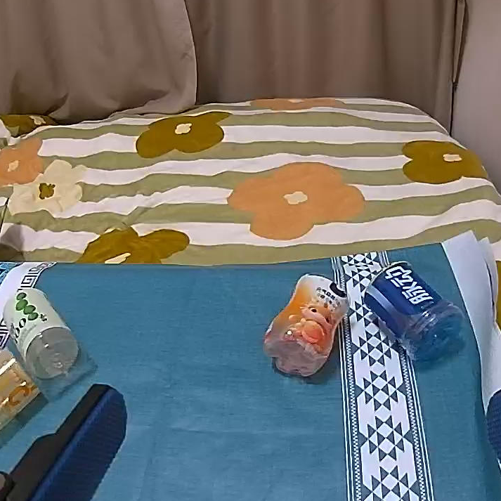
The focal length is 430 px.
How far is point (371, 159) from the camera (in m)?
1.06
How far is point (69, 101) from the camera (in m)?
1.41
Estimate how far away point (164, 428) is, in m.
0.36
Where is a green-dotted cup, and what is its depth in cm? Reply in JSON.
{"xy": [42, 330], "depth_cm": 36.5}
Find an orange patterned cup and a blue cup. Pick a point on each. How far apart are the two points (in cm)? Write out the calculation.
Orange patterned cup: pixel (305, 327), depth ≈ 37.7 cm
Blue cup: pixel (413, 313), depth ≈ 38.7 cm
Offset in the image plane ≈ 10.0 cm
Depth offset = 38.7 − 37.7 = 1.0 cm
Distance = √(offset in the image plane² + depth offset²) = √(10.0² + 1.0²) = 10.0 cm
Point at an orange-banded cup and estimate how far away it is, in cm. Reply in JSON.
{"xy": [2, 389], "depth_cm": 32.7}
